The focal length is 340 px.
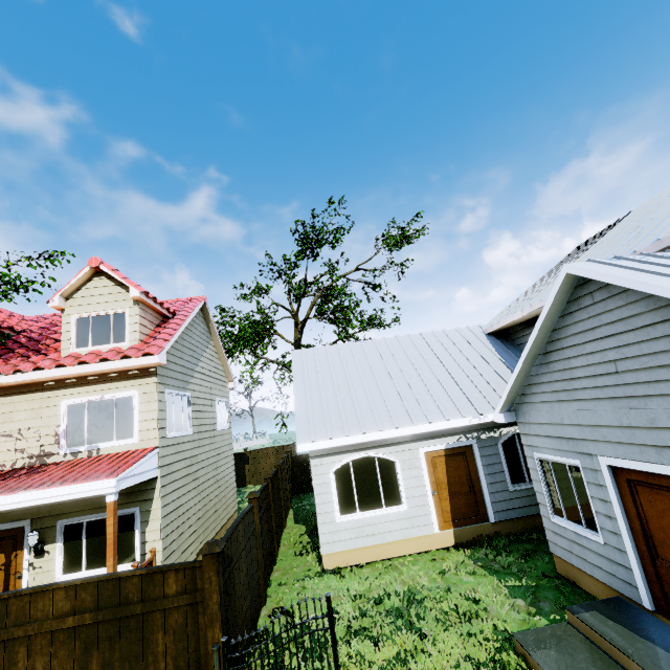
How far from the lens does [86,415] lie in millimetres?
9109

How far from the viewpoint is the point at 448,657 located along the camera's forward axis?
211 inches

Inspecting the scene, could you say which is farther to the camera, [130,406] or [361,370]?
[361,370]

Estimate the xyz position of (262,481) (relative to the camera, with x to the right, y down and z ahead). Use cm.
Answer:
(-507, 1018, 2336)

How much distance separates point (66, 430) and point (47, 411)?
739 mm

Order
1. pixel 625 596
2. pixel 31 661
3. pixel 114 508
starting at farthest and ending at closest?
pixel 114 508 → pixel 625 596 → pixel 31 661

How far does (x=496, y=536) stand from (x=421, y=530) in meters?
2.10

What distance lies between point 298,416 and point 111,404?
16.9ft

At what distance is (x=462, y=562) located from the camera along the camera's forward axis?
8219 mm

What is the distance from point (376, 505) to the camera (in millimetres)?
9359

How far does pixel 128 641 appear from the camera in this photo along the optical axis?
473 cm

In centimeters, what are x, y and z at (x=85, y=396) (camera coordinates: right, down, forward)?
(-685, 168, 919)

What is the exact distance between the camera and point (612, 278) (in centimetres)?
470

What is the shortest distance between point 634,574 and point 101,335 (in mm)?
12820

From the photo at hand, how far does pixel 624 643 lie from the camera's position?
4.68m

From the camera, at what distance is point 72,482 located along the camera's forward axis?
22.9 feet

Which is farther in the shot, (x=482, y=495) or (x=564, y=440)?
(x=482, y=495)

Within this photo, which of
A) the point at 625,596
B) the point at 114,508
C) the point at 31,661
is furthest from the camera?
the point at 114,508

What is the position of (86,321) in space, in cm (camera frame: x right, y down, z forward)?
(-720, -38, 970)

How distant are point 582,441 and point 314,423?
631cm

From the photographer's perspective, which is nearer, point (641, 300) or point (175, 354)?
point (641, 300)

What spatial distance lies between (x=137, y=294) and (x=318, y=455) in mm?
6956

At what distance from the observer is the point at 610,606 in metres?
5.45
